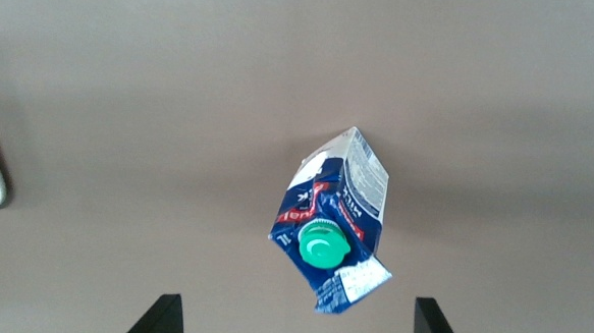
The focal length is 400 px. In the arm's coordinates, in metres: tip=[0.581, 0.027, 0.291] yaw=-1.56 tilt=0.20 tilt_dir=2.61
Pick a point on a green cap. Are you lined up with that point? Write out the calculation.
Green cap: pixel (324, 245)
Going straight down, the gripper lands at: (328, 201)
Gap right in the picture ~ -0.002 m
Gap up in the picture ~ -0.027 m
Picture right, in the arm's axes = (cos(yaw), sin(yaw)) = (cos(-1.56), sin(-1.56)) = (0.011, -1.000)
Picture up, in the arm's axes = (-sin(yaw), cos(yaw)) = (1.000, 0.011)
Move = gap right * picture right + gap up * picture up = -0.002 * (0.011, -1.000) + (-0.027) * (1.000, 0.011) = (-0.027, 0.002) m
Target = tip + move = (0.581, 0.027) + (-0.027, 0.002) = (0.554, 0.029) m
Length of the move = sqrt((-0.027)**2 + 0.002**2) = 0.027 m
Lined up (within 0.02 m)? 0.027 >= 0.02, so no
